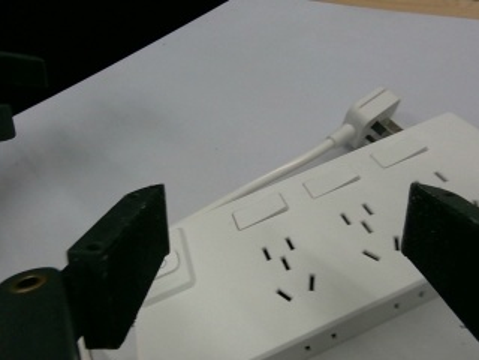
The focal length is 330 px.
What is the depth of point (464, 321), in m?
0.075
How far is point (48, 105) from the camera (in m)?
0.392
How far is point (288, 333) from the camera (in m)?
0.133
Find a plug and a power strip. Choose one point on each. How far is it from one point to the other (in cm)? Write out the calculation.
Plug: at (368, 125), depth ≈ 21.0 cm
Power strip: at (286, 273), depth ≈ 15.2 cm
Difference in the image plane ≈ 9.8 cm
Depth difference = 21.0 - 15.2 = 5.8 cm
Distance = √(difference in the image plane² + depth difference²) = √(9.8² + 5.8²) = 11.4 cm
